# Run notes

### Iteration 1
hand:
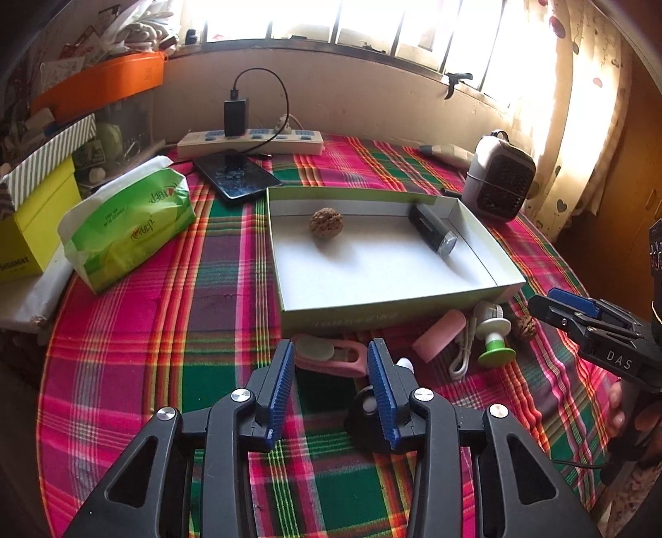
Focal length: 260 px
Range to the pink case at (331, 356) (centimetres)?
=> 14.5 cm
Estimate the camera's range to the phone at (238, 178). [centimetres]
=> 28.8 cm

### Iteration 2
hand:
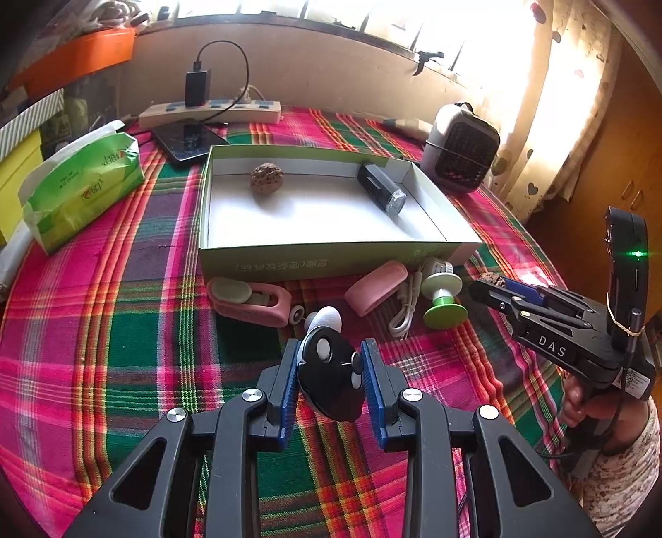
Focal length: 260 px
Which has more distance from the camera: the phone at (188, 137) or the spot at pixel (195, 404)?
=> The phone at (188, 137)
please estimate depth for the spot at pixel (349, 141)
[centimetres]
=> 38.1 cm
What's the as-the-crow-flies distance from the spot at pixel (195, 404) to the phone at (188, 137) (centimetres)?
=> 31.8 cm

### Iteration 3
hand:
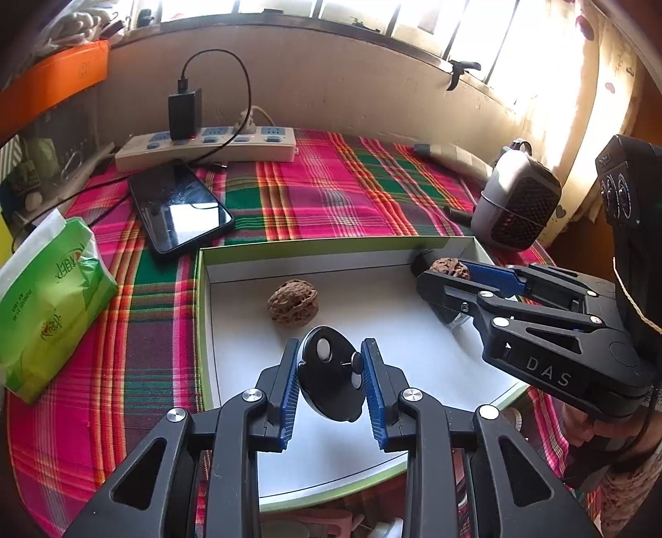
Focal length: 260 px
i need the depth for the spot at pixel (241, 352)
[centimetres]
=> 14.4 cm
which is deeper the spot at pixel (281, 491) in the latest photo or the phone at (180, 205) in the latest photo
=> The phone at (180, 205) in the latest photo
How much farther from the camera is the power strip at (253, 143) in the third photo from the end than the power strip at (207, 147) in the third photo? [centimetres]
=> 10.4 cm

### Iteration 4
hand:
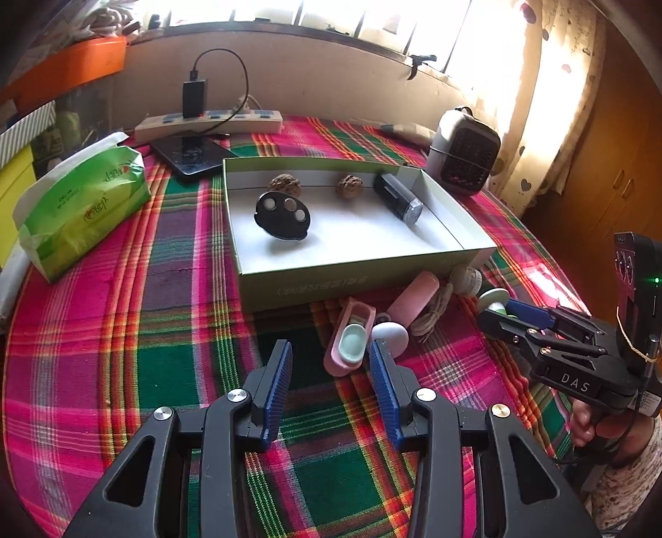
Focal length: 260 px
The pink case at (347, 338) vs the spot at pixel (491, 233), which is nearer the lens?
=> The pink case at (347, 338)
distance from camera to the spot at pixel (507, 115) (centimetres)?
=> 37.9 cm
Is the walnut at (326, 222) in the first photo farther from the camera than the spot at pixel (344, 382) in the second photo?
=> Yes
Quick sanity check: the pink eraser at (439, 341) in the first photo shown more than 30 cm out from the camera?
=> No
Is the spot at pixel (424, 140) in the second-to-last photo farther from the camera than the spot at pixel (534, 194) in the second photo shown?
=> No
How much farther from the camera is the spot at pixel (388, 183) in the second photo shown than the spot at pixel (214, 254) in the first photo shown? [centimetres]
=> 3.6 cm
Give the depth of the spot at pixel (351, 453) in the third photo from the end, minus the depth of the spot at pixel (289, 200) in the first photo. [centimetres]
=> -13.3 cm
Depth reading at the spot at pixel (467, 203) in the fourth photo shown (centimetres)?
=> 36.4 cm
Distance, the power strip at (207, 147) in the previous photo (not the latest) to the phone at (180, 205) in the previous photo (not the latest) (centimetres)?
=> 10.9 cm
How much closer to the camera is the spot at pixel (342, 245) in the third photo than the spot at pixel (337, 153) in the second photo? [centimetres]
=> 7.6 cm
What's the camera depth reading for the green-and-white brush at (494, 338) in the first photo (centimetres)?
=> 17.0 cm
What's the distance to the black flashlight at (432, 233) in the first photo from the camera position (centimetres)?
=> 25.6 cm
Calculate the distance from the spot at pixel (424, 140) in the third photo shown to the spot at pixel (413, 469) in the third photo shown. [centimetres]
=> 61.1 cm
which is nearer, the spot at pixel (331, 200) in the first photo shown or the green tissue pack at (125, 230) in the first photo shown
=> The green tissue pack at (125, 230) in the first photo shown
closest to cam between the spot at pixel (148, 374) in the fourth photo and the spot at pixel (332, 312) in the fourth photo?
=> The spot at pixel (148, 374) in the fourth photo
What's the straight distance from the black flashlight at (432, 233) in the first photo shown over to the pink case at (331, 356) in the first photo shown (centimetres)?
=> 18.3 cm
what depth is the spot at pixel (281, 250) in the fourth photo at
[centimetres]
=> 18.9 cm
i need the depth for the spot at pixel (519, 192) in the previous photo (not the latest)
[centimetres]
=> 21.9 cm
